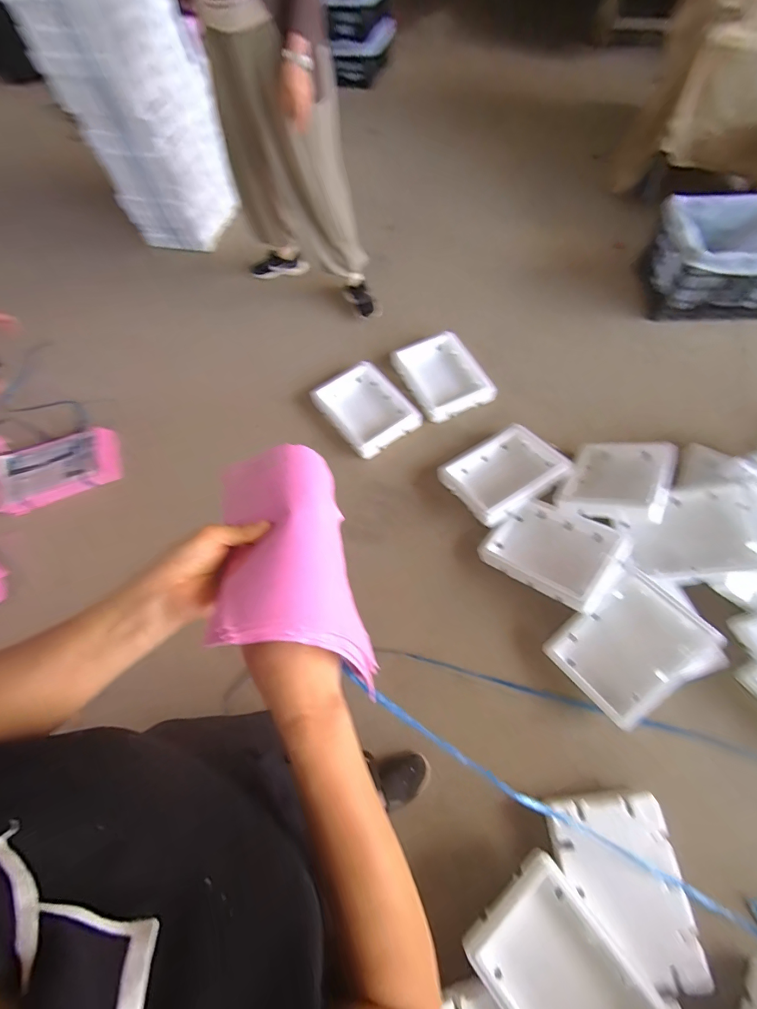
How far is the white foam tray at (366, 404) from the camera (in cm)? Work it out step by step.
Edge pixels: (338, 374), (396, 440)
True size: about 33.4 cm
Size in pixels = sqrt((396 - 338)^2 + (440 - 374)^2) = 88 px
Focal length: about 420 px
Depth = focal length * true size / size in pixels = 420 * 33.4 / 88 = 159.4 cm
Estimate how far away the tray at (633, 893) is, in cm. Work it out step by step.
Edge pixels: (599, 793), (662, 996)
True size: about 48.7 cm
Size in pixels = sqrt((662 - 599)^2 + (996 - 793)^2) = 213 px
Depth = focal length * true size / size in pixels = 420 * 48.7 / 213 = 96.0 cm
